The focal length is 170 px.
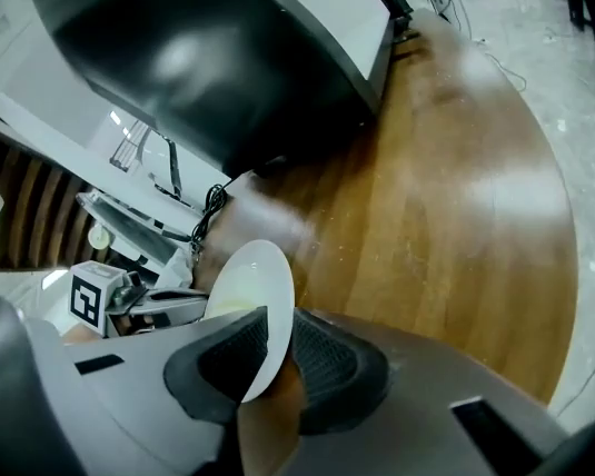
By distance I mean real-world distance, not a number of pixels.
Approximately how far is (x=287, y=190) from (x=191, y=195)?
5.203 feet

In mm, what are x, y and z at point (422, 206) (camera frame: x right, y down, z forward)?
(73, -17, 86)

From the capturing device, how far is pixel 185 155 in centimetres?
112.9

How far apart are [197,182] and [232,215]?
4.289 feet

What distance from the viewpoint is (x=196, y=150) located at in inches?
11.91

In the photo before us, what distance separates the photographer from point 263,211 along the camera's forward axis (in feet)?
0.755

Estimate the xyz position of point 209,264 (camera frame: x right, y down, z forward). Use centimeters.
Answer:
(-17.1, 5.3, 30.1)

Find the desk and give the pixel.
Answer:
(443,216)

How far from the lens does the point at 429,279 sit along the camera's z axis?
72mm

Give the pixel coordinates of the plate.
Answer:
[249, 294]

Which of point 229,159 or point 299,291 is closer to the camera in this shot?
point 299,291

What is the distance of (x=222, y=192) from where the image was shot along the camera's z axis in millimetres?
416

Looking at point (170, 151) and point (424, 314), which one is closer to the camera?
point (424, 314)

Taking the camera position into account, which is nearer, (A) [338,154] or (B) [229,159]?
(A) [338,154]

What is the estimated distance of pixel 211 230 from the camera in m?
0.397

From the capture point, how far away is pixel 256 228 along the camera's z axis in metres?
0.223

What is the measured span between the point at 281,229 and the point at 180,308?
15.2 cm

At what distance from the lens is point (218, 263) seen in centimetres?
26.9

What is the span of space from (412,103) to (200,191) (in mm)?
1626
